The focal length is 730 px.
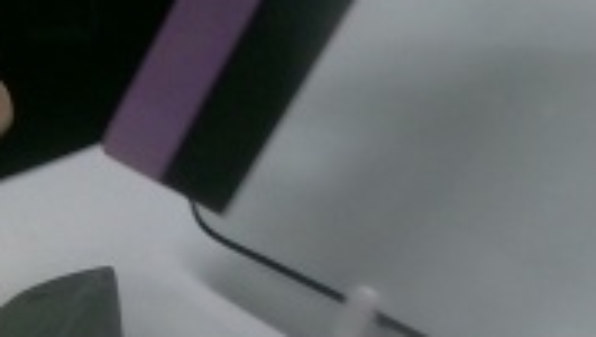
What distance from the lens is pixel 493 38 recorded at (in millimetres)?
233

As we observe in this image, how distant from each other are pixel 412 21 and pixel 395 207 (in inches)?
2.66

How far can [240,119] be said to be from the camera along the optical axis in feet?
0.458

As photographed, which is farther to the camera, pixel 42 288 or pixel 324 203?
pixel 324 203

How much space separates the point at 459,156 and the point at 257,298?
0.118 m

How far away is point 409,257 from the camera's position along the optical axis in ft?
0.757

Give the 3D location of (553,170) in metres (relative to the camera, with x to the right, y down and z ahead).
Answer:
(0.073, 0.000, 0.203)

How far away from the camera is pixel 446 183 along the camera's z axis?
229 millimetres

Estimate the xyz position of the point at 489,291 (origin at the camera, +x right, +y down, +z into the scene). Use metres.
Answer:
(0.056, 0.036, 0.206)

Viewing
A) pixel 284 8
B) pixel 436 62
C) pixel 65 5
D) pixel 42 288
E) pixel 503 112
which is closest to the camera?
pixel 42 288

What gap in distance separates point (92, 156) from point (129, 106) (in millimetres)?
374

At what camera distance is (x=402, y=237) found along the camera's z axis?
236 millimetres

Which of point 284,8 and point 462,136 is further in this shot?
point 462,136

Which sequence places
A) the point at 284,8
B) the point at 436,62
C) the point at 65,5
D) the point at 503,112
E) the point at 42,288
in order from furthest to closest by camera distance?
1. the point at 436,62
2. the point at 503,112
3. the point at 65,5
4. the point at 284,8
5. the point at 42,288

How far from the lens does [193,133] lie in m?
0.141

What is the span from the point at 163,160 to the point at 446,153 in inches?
4.56

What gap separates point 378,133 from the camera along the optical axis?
0.844ft

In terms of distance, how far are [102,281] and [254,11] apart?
0.062 m

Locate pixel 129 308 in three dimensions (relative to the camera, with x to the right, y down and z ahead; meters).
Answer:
(-0.072, 0.061, 0.320)

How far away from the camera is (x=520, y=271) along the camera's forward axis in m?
0.201

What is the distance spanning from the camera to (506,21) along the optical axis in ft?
0.759

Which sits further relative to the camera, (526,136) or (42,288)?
(526,136)
